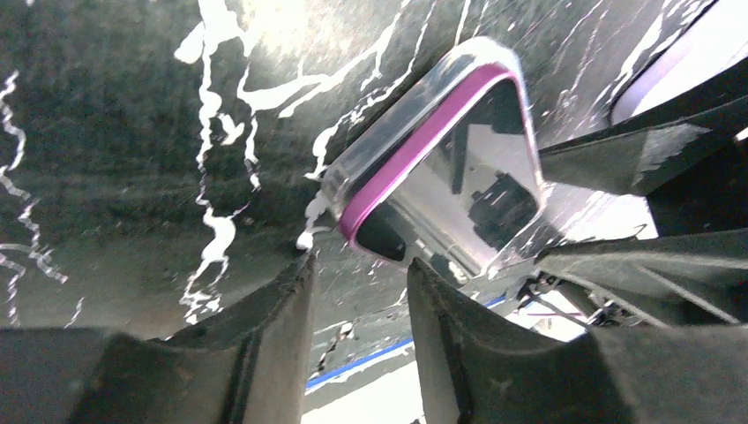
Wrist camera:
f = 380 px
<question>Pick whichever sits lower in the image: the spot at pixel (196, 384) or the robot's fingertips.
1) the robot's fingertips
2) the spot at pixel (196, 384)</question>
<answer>2) the spot at pixel (196, 384)</answer>
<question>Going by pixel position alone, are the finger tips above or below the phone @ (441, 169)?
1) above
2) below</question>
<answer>2) below</answer>
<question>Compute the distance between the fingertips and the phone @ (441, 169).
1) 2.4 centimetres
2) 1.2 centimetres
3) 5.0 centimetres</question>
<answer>3) 5.0 centimetres</answer>
